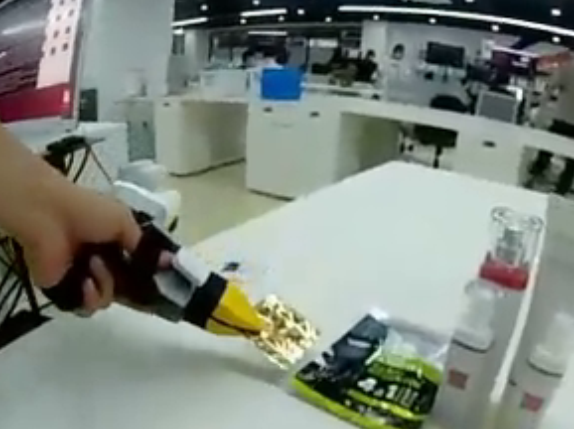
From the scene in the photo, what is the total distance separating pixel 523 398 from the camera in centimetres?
23.7

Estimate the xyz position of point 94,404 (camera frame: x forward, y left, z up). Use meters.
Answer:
(0.304, 0.170, -0.152)

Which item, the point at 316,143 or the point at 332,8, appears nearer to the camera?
the point at 316,143

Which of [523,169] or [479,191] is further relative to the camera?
[523,169]

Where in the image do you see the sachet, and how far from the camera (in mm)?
(372, 374), 341 mm

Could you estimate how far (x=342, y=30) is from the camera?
18.346ft

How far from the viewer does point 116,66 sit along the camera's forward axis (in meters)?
4.282

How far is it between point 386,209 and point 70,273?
599mm

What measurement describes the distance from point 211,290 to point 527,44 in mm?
6373

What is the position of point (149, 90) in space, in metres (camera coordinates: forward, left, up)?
(4.017, 1.412, 1.290)

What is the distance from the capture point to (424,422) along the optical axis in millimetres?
278

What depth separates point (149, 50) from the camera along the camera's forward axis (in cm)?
453.7

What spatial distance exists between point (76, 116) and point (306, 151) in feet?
8.096

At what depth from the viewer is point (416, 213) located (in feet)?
2.484

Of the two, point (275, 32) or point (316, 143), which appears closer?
point (316, 143)

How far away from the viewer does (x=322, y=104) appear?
2.747 metres

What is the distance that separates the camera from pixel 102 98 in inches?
167.41

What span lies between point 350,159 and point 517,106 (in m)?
2.240
